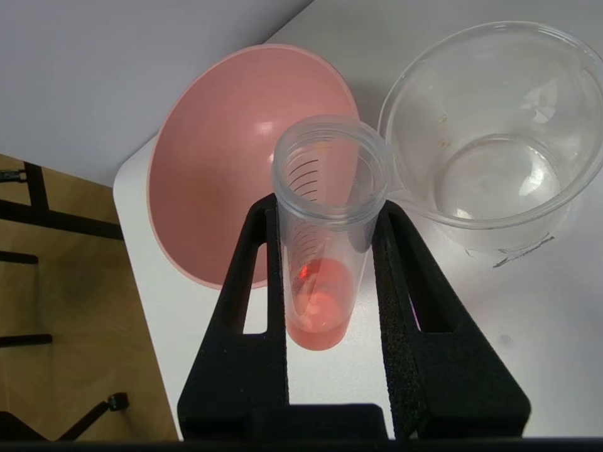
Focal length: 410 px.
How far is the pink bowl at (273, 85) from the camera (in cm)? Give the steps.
Physical size ≈ 14.7 cm
Opposite edges: (159, 242), (312, 53)
Size in the image = √((312 - 159)² + (242 - 53)²) = 243 px
Depth = focal length · physical size / size in the image = 410 · 14.7 / 243 = 24.8 cm
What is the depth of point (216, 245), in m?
0.279
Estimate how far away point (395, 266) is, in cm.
9.7
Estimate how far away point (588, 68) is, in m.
0.137
